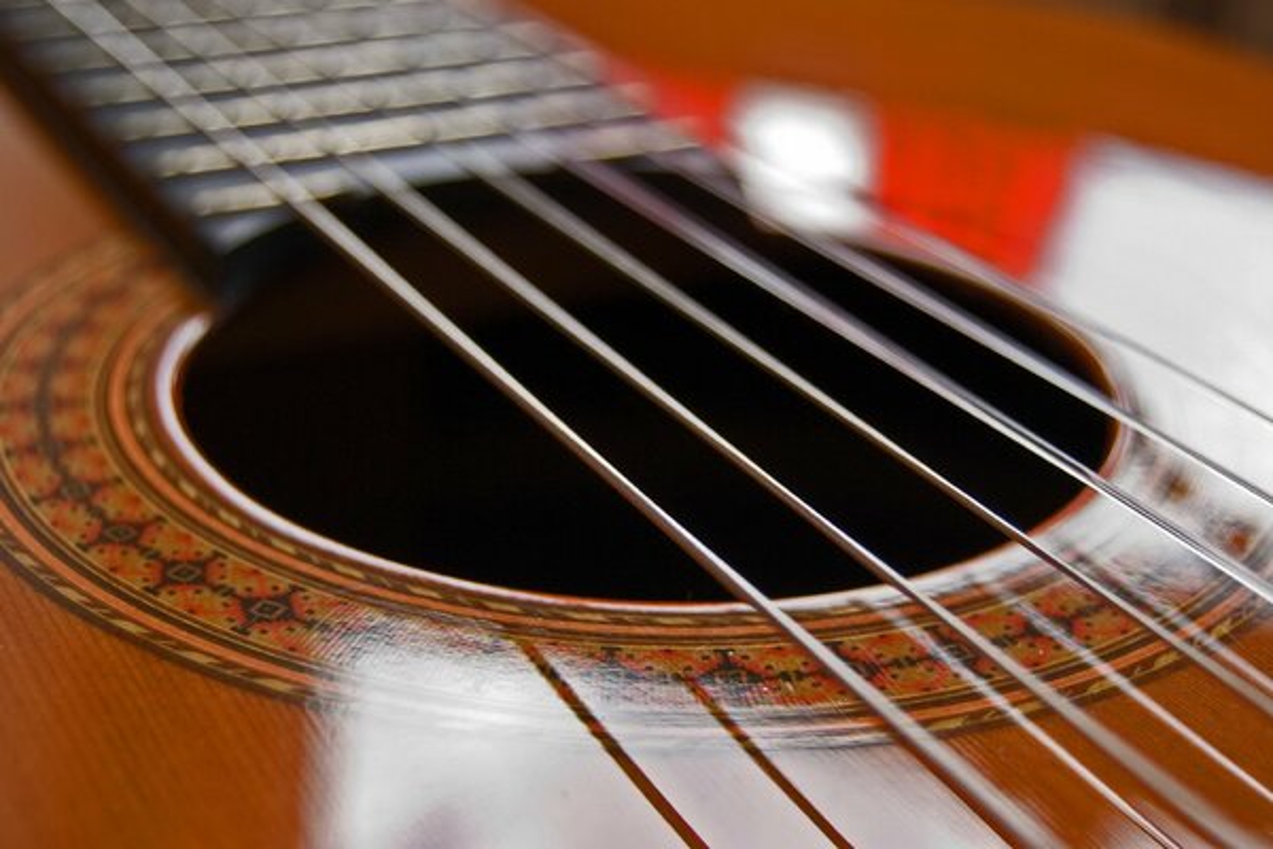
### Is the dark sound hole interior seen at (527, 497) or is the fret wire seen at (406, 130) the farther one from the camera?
The fret wire

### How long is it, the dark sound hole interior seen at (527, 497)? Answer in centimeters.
About 9 centimeters

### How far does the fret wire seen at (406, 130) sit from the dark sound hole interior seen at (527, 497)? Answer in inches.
About 3 inches

